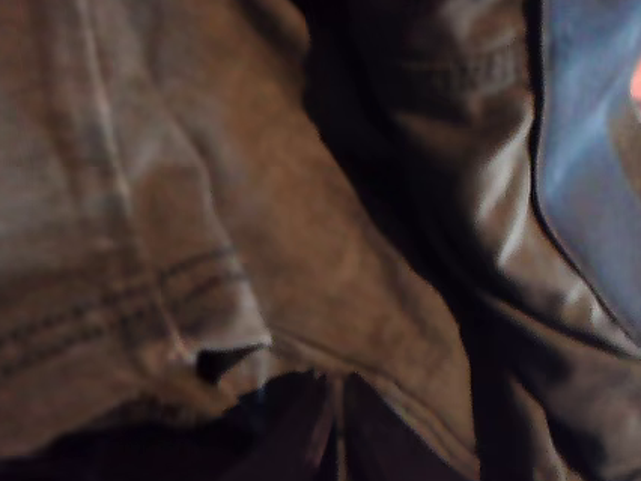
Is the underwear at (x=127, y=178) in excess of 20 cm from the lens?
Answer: No
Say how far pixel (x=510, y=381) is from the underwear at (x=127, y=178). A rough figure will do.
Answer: Around 11 cm
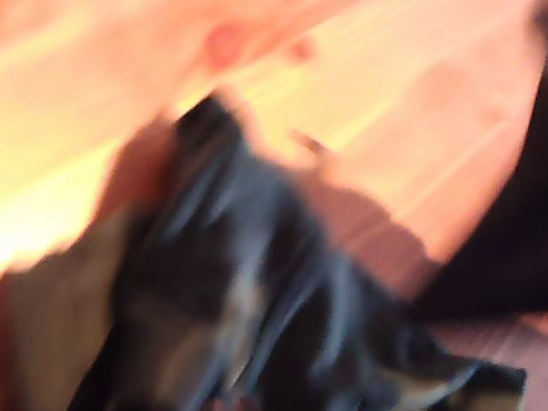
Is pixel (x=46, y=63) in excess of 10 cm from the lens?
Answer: Yes
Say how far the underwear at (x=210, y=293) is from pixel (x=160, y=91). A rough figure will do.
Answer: Around 9 cm
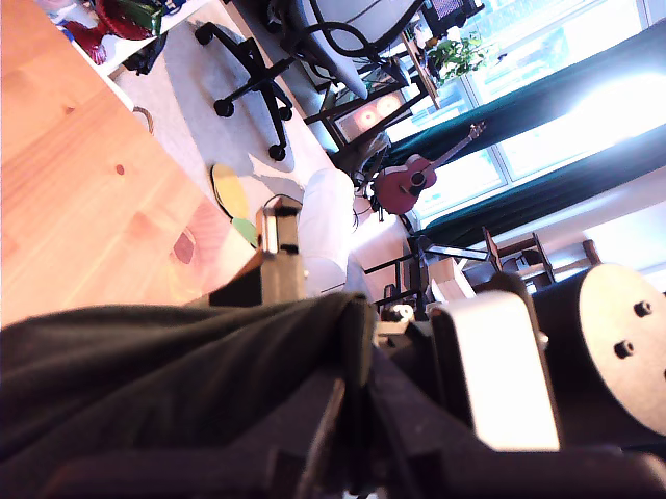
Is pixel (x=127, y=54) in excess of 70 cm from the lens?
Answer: Yes
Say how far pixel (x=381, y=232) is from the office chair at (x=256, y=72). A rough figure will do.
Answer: Around 205 cm
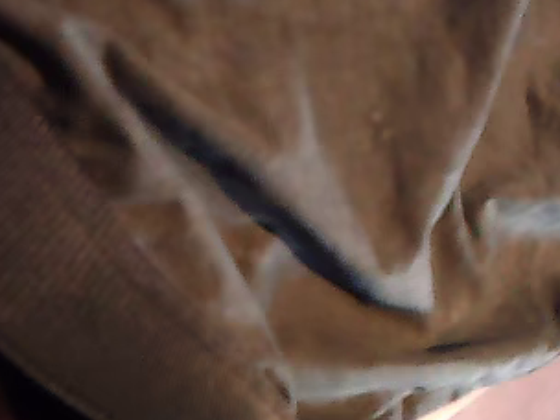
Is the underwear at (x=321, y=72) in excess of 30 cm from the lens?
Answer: No
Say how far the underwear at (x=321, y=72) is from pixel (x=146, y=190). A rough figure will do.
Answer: Around 5 cm
